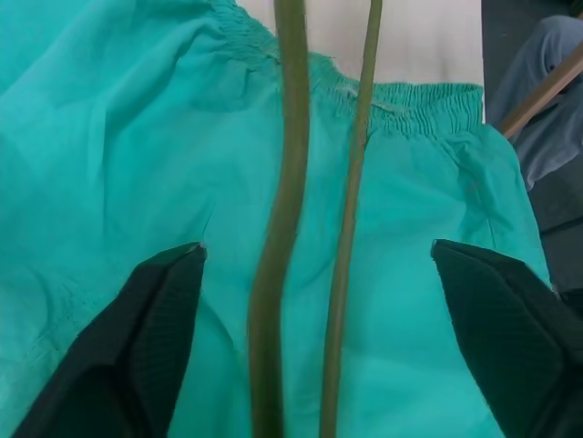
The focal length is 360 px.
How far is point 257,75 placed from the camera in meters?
0.211

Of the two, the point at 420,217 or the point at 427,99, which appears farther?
the point at 427,99

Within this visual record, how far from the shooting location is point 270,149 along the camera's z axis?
0.175m

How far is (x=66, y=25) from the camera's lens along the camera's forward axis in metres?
0.172

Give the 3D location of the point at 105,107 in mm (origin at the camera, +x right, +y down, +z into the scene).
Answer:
(-86, -53, 164)

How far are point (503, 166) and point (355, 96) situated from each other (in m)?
0.100

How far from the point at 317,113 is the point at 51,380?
0.179 metres

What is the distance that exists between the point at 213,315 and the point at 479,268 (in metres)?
0.095

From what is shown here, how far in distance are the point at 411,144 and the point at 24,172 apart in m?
0.194

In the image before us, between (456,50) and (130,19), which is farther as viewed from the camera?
(456,50)

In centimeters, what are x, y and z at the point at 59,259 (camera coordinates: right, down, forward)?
(-8.9, 1.5, 13.7)

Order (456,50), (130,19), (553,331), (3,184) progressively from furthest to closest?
(456,50) > (130,19) > (3,184) > (553,331)

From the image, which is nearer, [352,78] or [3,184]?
[3,184]

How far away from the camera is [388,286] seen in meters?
0.156

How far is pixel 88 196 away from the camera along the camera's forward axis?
0.150 meters

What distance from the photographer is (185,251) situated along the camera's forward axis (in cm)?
9.1

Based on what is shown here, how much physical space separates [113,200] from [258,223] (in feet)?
0.211

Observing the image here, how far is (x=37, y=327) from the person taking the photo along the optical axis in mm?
123

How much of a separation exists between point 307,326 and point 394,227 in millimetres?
68

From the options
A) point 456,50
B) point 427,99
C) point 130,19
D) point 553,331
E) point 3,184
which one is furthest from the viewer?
point 456,50

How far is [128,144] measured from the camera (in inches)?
6.60

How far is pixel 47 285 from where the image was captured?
0.132 m

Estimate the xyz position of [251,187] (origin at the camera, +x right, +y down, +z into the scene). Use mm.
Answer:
(-18, -15, 160)
